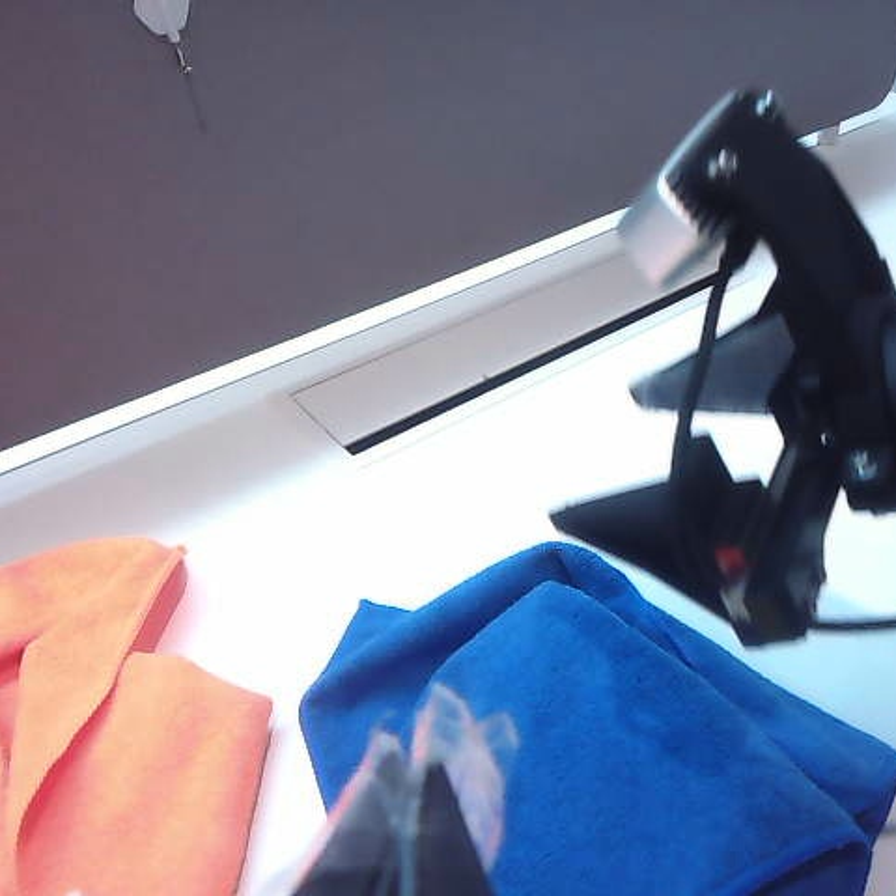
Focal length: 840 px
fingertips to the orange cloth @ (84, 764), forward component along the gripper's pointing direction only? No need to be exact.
19 cm
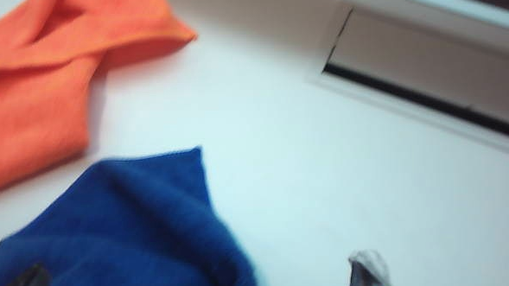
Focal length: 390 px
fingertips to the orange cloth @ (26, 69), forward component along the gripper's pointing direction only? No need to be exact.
21 cm
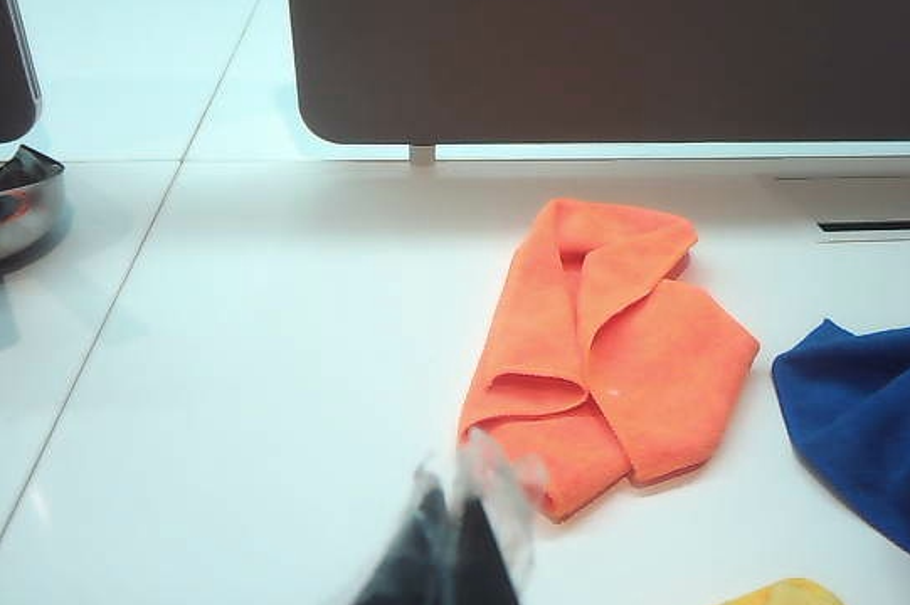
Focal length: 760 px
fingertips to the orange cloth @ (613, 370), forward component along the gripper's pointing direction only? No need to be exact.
28 cm
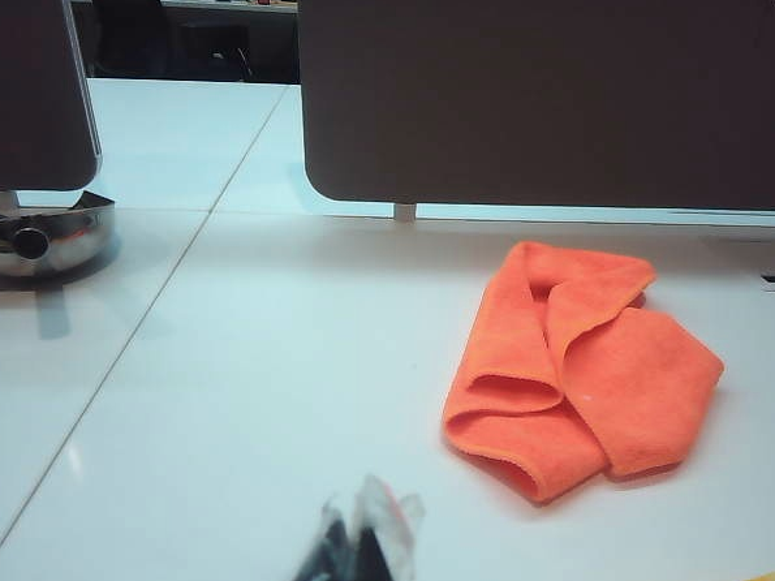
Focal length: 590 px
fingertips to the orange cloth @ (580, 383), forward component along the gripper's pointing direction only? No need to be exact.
23 cm
